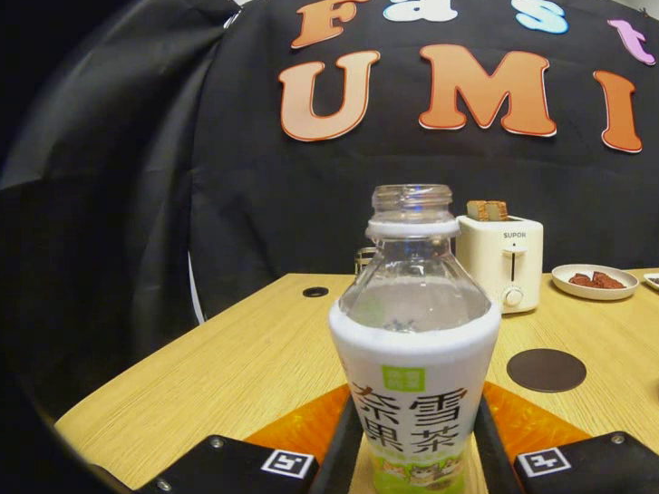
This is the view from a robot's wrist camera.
How far away does the uncapped juice bottle at (414, 358) sit from the point where this was shot? Reply in plain English.

7.6 centimetres or so.

Work out how far the wooden table at (239, 367) is from the camera's viewpoint. Reply in plain English.

About 33.0 centimetres from the camera.

Which is farther out, the surface at (634, 346) or the surface at (422, 92)? Reply in plain English.

The surface at (422, 92) is the more distant one.

Which object lies further away from the lens, the surface at (448, 451) or the surface at (533, 393)? Reply in plain English.

That's the surface at (533, 393).

Can you tell how far the surface at (421, 287) is from the camera? Reply in plain English.

Maybe 8.6 centimetres.

How far from the camera would you say the surface at (354, 181) is? Reply in plain English.

Close to 72.7 centimetres.

